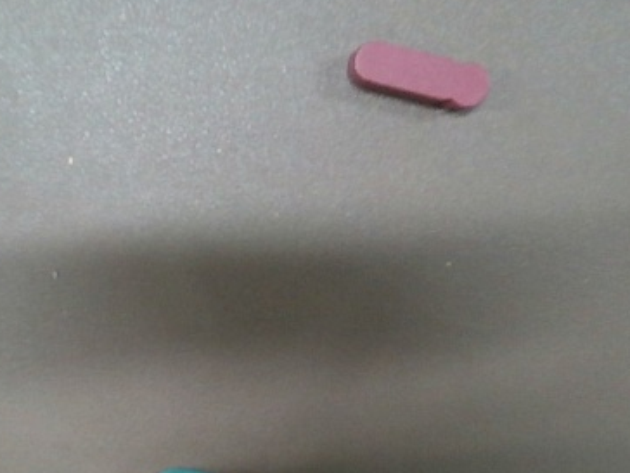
### i need the depth for the surface at x=231, y=409
15 centimetres

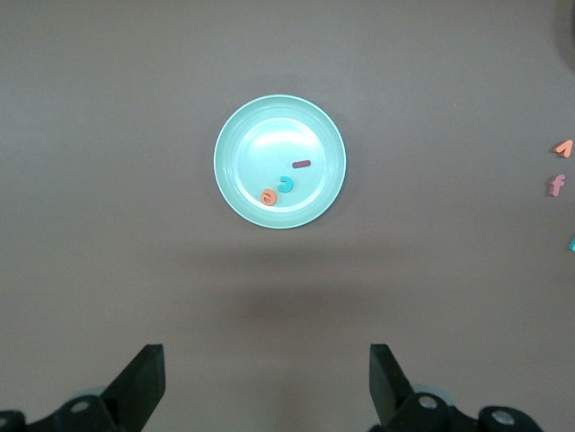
### i need the depth for the surface at x=157, y=91
53 centimetres

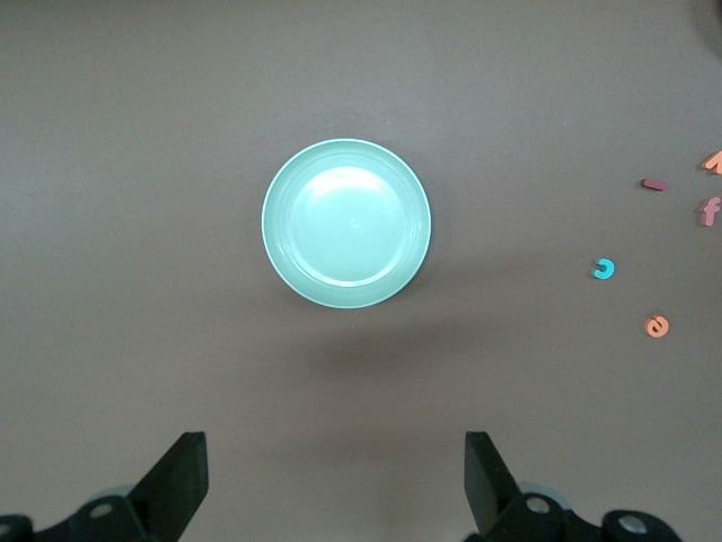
### i need the depth for the surface at x=584, y=154
51 centimetres

